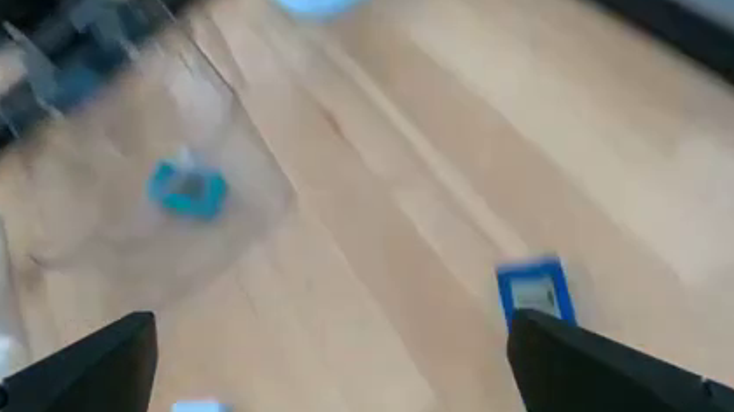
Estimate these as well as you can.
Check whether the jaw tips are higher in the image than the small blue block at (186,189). no
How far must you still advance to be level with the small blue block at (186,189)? 14.1 inches
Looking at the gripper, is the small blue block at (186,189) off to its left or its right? left
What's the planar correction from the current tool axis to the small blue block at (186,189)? left by 3.7 inches / down by 2.7 inches
